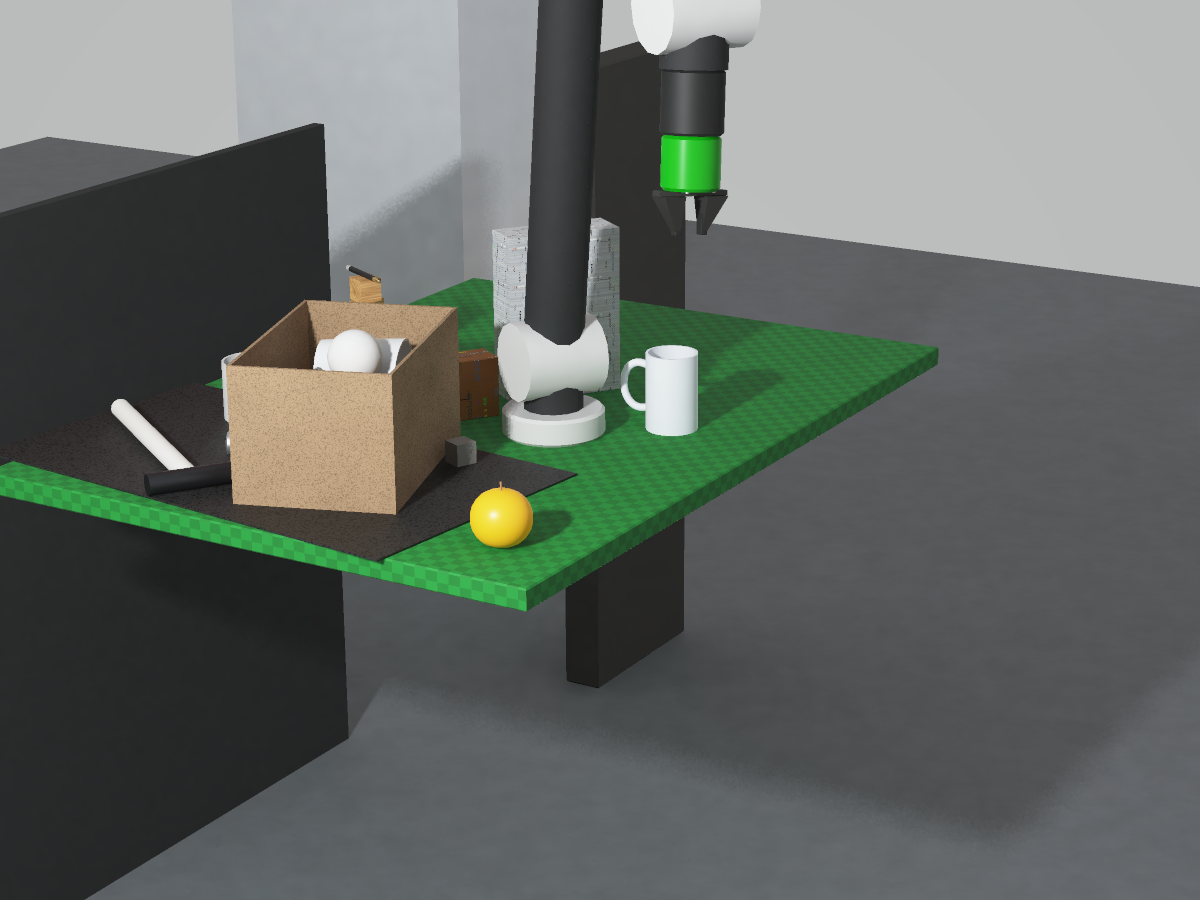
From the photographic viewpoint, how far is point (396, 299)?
5.616 metres

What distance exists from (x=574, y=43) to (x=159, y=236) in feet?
3.295

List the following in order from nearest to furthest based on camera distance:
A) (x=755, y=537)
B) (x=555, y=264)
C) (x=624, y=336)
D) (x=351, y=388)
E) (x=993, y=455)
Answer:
(x=351, y=388)
(x=555, y=264)
(x=624, y=336)
(x=755, y=537)
(x=993, y=455)

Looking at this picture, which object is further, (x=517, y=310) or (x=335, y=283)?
(x=335, y=283)

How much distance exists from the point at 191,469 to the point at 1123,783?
6.177ft

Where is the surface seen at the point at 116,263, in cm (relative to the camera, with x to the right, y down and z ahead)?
(-70.2, -27.1, 383.8)

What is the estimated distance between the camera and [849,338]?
379.1 cm

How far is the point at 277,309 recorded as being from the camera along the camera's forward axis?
13.738ft

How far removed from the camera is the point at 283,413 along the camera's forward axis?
3075mm

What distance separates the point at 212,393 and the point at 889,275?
13.831 ft

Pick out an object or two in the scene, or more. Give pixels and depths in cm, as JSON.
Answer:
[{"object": "mug", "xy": [667, 389], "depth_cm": 334.9}]

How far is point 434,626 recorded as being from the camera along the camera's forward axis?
198.23 inches

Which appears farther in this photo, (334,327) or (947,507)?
(947,507)

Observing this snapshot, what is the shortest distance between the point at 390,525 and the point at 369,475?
69 millimetres

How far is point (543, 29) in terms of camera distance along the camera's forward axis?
3149mm

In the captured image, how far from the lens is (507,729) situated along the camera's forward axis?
458.4 cm

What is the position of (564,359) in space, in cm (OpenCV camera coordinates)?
(-4.4, -11.3, 330.7)

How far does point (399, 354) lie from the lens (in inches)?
130.35
